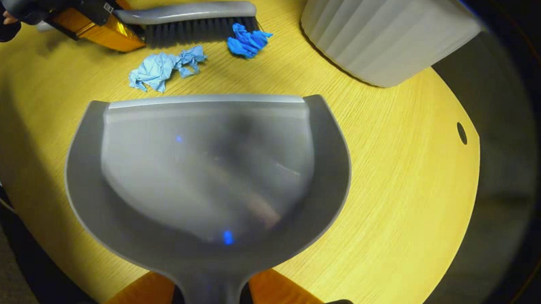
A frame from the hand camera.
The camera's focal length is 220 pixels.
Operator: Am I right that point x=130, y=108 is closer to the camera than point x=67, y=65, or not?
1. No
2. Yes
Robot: 2.
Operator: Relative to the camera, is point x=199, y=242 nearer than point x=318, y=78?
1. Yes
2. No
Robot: 1.
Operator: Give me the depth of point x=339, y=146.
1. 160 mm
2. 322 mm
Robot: 1.
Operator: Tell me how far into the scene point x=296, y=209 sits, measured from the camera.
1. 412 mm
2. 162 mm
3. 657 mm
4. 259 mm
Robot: 2.
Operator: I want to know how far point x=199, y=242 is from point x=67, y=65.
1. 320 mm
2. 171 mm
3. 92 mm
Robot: 1.
